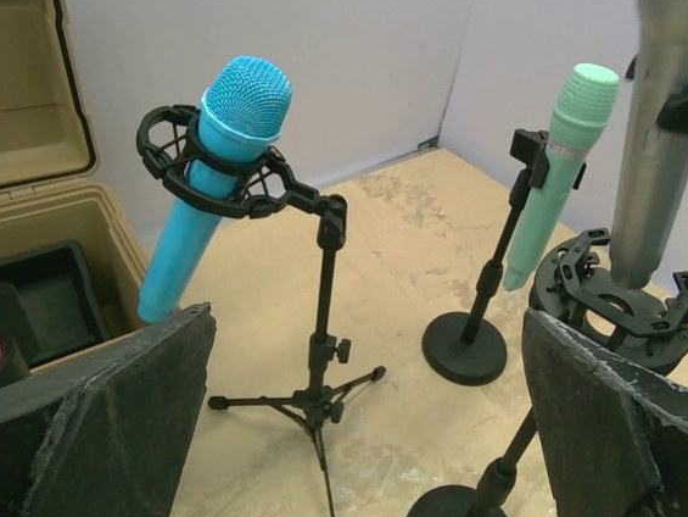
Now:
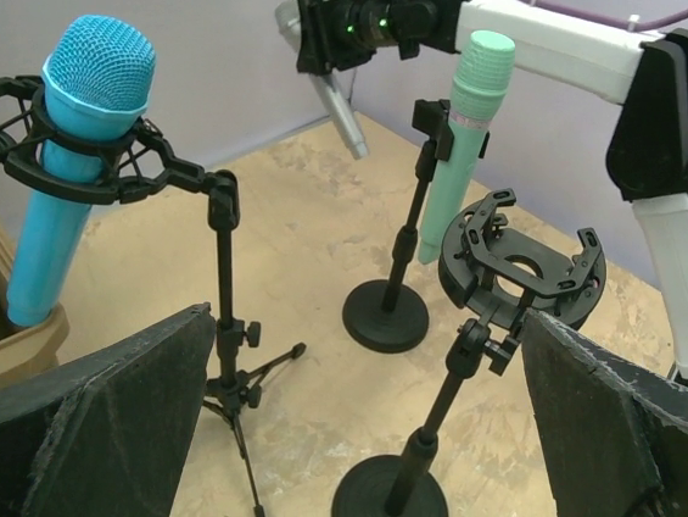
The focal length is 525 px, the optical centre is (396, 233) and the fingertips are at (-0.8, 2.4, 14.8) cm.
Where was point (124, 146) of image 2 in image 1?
[256, 169]
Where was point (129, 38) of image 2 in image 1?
[274, 76]
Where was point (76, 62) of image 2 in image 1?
[230, 95]
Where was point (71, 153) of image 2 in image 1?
[214, 171]
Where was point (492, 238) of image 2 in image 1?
[584, 275]
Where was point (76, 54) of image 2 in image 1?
[231, 88]
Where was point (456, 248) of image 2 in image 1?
[548, 281]
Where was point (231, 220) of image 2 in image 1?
[340, 240]
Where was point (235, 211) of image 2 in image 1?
[344, 233]
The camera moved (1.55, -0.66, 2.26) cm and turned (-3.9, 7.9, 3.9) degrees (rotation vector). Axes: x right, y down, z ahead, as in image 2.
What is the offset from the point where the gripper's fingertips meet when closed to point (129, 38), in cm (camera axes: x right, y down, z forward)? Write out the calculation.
Match in image 1: (274, 76)
Lens distortion: small
With the camera's turn undone = (274, 76) rotated by (3.9, -7.9, -3.9) degrees = (178, 40)
Shift in x = 178 - 129 = 49 px
Pixels from centre = 178 - 396 = -218 px
Depth = (focal length × move right - pixels from centre × move ahead) / shift = (525 × 1.55 - (-218) × 2.26) / 49 = (813.75 - (-492.68)) / 49 = 1306.43 / 49 = 26.7 cm
Right of the camera = (x - centre x) × depth / focal length = (129 - 396) × 26.7 / 525 = -13.6 cm
Down from the camera = (y - centre y) × depth / focal length = (38 - 233) × 26.7 / 525 = -9.9 cm
Offset = (right, down, depth) - fingertips = (-13.6, -9.9, 26.7) - (-0.8, 2.4, 14.8) = (-12.8, -12.3, 11.9) cm
Would the fingertips close on that exact spot? no
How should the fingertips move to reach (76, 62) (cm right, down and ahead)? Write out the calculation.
Match in image 1: (230, 95)
Lens distortion: too large to triangulate
Estimated depth ≈ 24.6 cm
Right of the camera ≈ -15.2 cm
Down from the camera ≈ -8.1 cm
Offset = (right, down, depth) - fingertips = (-15.2, -8.1, 24.6) - (-0.8, 2.4, 14.8) = (-14.4, -10.5, 9.8) cm
Would the fingertips close on that exact spot? no
